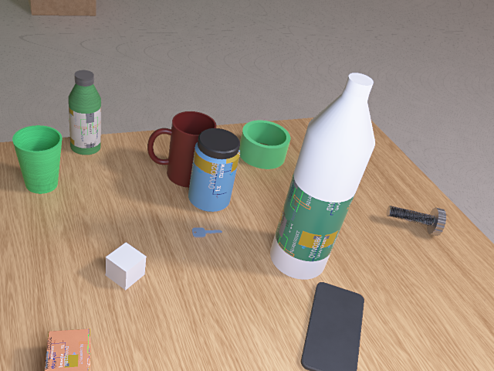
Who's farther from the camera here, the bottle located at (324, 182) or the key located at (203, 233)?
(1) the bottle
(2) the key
(2)
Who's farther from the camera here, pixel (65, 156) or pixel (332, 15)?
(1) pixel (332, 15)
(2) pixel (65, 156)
(1)
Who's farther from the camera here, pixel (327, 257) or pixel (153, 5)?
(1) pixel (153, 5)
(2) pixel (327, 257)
(1)
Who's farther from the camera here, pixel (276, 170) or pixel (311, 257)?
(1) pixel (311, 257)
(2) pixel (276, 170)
(2)
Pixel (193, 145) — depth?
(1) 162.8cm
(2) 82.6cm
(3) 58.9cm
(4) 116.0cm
(2)
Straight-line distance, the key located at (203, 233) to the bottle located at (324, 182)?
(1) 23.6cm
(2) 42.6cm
(1)
